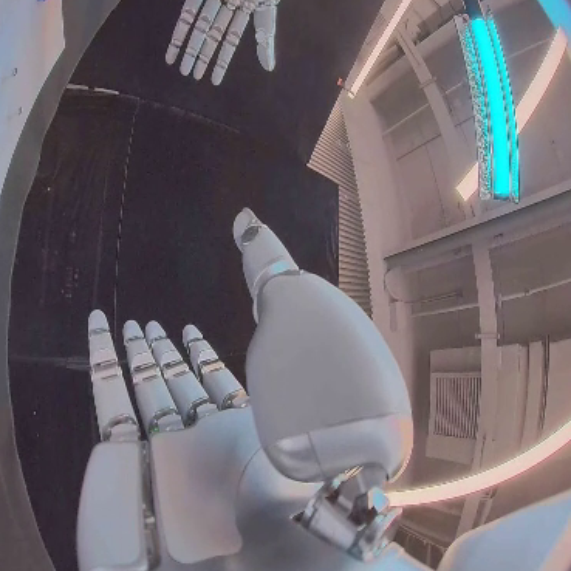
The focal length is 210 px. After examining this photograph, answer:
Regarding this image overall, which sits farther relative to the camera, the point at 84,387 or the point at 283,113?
the point at 283,113

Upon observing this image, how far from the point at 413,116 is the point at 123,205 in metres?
3.154

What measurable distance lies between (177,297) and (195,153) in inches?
19.51

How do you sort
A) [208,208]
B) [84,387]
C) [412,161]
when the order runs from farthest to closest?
[412,161]
[208,208]
[84,387]

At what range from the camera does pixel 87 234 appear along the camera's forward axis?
510mm

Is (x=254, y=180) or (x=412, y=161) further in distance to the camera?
(x=412, y=161)

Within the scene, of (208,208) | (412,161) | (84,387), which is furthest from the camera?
(412,161)

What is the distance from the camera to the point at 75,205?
1.539 ft

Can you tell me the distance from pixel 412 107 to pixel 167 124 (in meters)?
2.894

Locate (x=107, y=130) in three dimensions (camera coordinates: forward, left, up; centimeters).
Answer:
(52.8, 67.4, 49.1)

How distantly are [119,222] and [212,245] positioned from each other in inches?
14.91

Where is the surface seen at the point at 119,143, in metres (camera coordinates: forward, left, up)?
(0.569, 0.629, 0.451)

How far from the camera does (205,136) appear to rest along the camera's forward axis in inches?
31.08

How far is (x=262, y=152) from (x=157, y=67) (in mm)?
594

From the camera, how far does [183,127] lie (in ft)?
2.393

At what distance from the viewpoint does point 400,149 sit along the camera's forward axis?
2.382m

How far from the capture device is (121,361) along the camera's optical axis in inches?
22.26

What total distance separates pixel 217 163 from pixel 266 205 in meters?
0.277

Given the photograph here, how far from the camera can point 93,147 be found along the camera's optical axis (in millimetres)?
497

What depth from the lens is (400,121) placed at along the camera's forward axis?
2276 mm

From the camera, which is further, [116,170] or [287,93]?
[287,93]

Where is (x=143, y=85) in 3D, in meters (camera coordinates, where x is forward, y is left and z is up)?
(0.560, 0.551, 0.655)

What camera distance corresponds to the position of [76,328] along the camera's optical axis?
477 millimetres
